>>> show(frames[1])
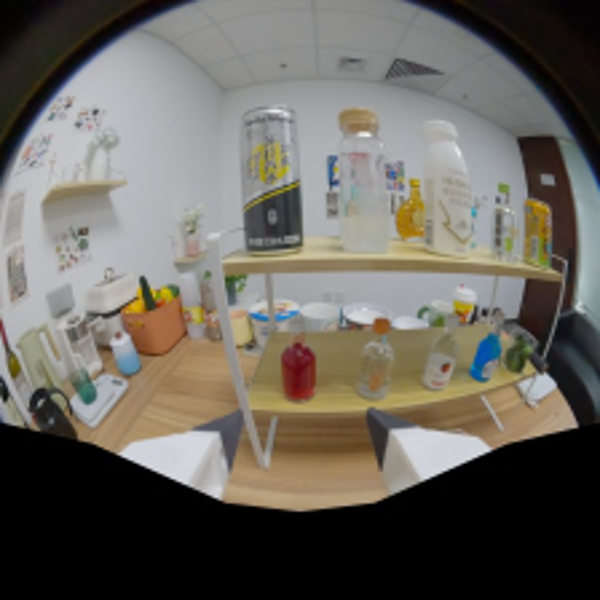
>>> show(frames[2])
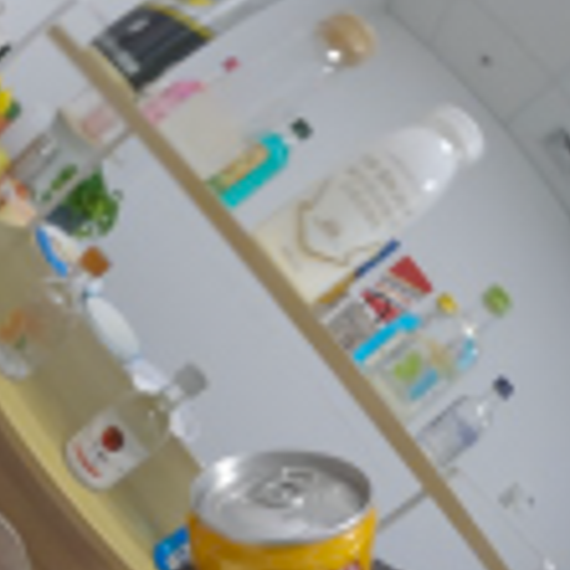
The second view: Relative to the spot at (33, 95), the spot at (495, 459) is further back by 85.1 centimeters.
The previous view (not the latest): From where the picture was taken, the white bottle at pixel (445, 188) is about 16.7 centimeters away.
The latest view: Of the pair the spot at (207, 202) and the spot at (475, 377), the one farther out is the spot at (475, 377).
